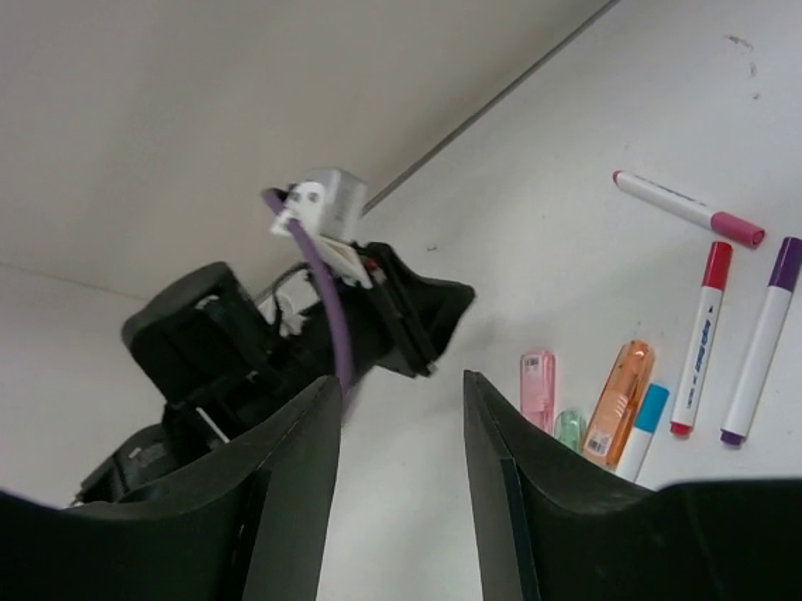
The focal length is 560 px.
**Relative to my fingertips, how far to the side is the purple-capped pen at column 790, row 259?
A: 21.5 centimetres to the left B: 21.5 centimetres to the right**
B

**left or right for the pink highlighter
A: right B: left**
A

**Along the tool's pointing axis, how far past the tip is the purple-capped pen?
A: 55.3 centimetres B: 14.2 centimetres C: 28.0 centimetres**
B

